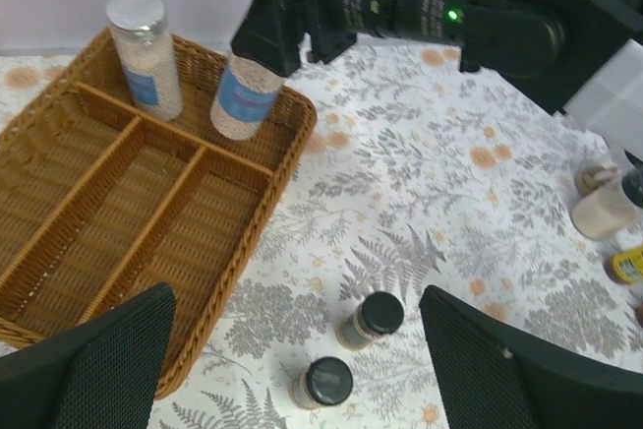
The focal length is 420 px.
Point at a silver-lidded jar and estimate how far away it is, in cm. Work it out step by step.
Pixel: (150, 83)
Edges: (121, 64), (174, 49)
Size in pixels = sqrt((174 - 121)^2 + (64 - 49)^2) = 55 px
True size ≈ 5.9 cm
Distance from the camera = focal length * true size / size in pixels = 420 * 5.9 / 55 = 45.1 cm
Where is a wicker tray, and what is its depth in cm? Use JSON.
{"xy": [110, 201], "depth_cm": 49.0}
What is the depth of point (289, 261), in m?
0.508
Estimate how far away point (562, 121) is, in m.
0.699
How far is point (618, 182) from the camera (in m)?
0.541
